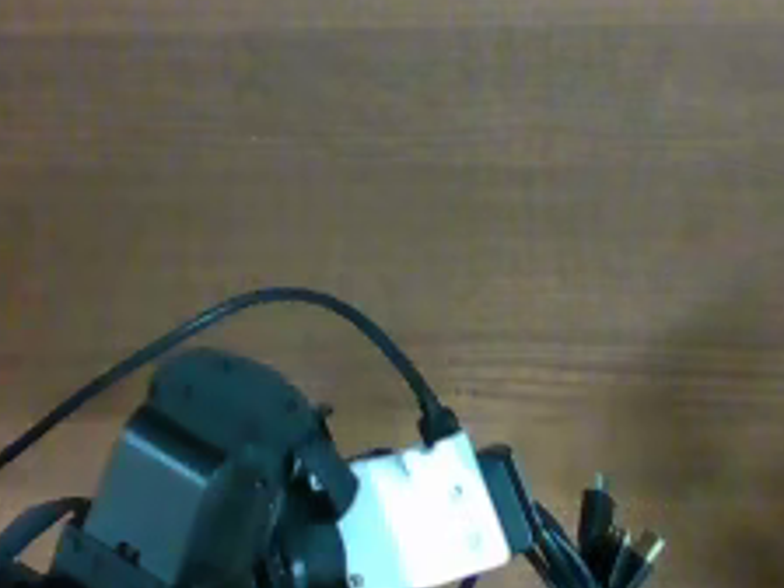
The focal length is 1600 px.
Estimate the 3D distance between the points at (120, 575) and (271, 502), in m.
0.06
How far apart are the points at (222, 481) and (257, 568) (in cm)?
9.3
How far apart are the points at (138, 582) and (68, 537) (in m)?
0.03
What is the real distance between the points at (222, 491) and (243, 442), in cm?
1.9
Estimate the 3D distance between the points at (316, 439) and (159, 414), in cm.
12.6
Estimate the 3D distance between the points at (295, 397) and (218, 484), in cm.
5.0
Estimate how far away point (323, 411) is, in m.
0.64
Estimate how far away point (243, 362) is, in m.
0.56
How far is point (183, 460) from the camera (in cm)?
50.4
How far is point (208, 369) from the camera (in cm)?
54.7
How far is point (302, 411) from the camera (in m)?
0.55
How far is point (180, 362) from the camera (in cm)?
54.4
